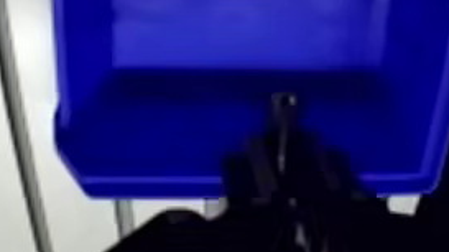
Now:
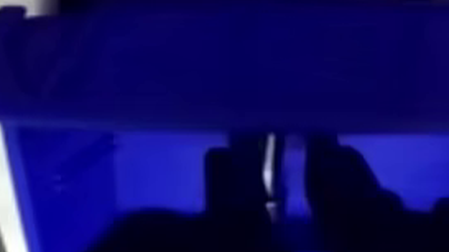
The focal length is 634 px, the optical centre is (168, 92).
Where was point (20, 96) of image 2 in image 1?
out of view
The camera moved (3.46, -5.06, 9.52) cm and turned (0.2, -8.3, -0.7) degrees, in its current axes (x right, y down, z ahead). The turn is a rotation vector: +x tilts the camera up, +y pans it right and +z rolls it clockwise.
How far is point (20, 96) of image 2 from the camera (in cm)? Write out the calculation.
Same point in image 1: out of view, so can't triangulate
Depth by eye ~ 12.2 cm
